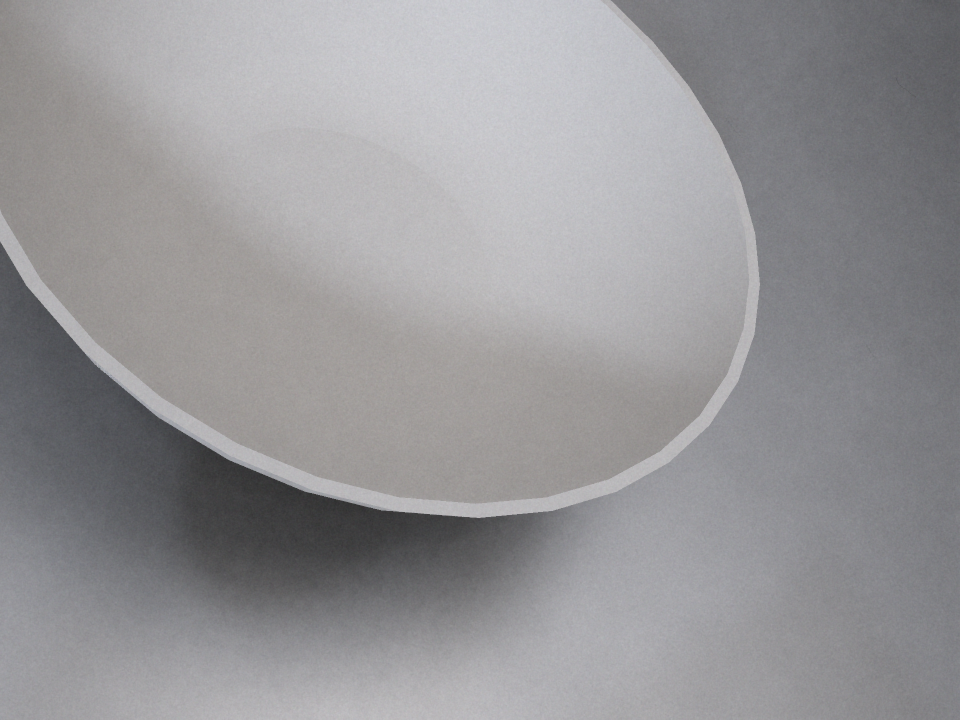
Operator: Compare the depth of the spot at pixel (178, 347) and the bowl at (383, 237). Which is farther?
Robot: the bowl at (383, 237)
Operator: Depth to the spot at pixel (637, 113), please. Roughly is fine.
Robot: 36cm
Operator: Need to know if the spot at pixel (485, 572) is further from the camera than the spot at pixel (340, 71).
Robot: no
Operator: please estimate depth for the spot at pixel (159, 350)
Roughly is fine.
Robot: 28cm
